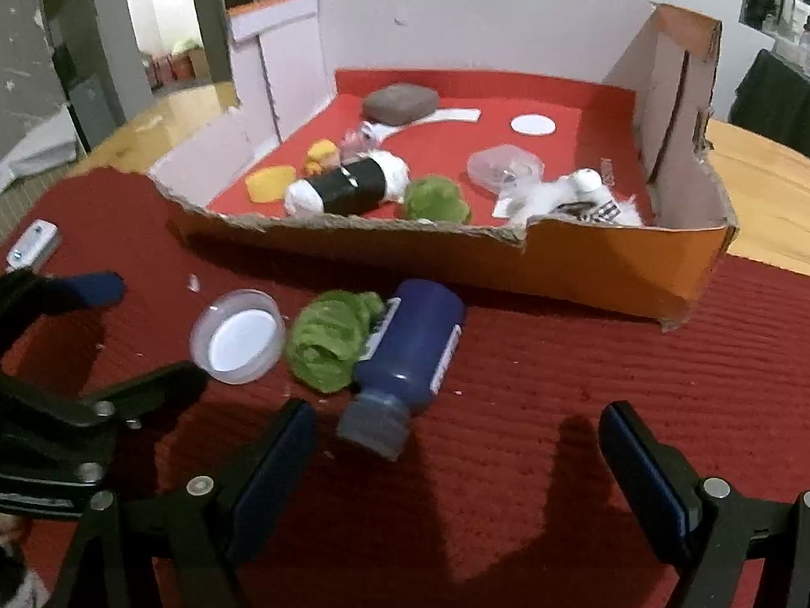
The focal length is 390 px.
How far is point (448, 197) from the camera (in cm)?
15.7
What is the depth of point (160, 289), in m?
0.16
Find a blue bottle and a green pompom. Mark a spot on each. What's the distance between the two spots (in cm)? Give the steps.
Blue bottle: at (410, 340), depth ~ 11.4 cm
Green pompom: at (328, 340), depth ~ 11.7 cm
Offset in the image plane ~ 2.6 cm
Depth offset = 11.7 - 11.4 = 0.3 cm
Total distance = sqrt(offset in the image plane**2 + depth offset**2) = sqrt(2.6**2 + 0.3**2) = 2.6 cm
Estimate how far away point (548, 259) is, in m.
0.12
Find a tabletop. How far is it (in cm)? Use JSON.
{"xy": [776, 375], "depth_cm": 12.2}
